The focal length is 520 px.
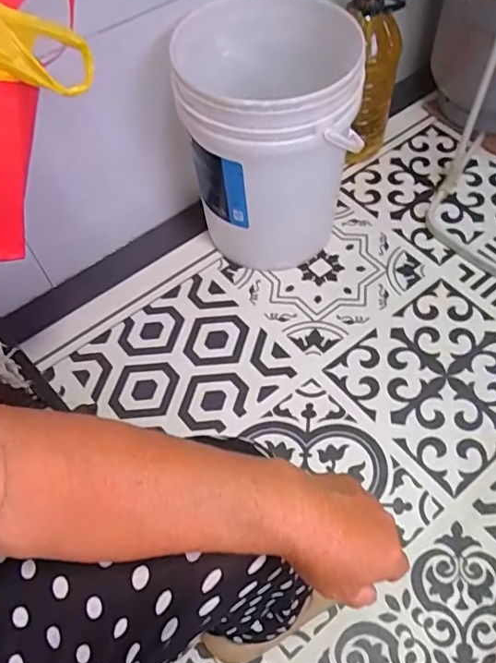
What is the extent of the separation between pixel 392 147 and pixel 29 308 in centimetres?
86.2

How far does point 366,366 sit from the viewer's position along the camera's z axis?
0.940 metres

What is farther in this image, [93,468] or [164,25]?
[164,25]

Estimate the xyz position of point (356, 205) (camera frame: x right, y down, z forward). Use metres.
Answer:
(0.233, -0.267, 1.133)

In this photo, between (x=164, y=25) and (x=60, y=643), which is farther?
(x=164, y=25)

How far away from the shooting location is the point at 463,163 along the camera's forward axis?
3.769 ft

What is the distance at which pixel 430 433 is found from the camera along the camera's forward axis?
86.0cm

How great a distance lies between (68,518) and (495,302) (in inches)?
36.32

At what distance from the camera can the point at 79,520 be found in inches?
11.31

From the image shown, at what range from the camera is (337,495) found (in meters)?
0.337

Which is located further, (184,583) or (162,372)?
(162,372)

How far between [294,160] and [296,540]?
2.782 feet

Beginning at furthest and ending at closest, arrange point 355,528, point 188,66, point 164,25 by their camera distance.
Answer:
1. point 188,66
2. point 164,25
3. point 355,528

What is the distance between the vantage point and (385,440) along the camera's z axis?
0.858m

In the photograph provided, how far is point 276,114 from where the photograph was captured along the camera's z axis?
0.755m

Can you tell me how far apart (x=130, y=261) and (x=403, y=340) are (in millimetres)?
568

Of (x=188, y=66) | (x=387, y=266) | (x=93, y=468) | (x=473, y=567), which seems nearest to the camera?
(x=93, y=468)

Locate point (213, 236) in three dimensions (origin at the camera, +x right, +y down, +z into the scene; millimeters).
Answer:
(-71, -196, 1116)

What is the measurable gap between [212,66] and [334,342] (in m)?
0.537

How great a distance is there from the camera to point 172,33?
2.818ft

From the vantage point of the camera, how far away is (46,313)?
103.2 cm

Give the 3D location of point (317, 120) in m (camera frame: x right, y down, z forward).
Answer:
(0.101, -0.301, 0.772)

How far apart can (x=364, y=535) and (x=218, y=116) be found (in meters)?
0.626
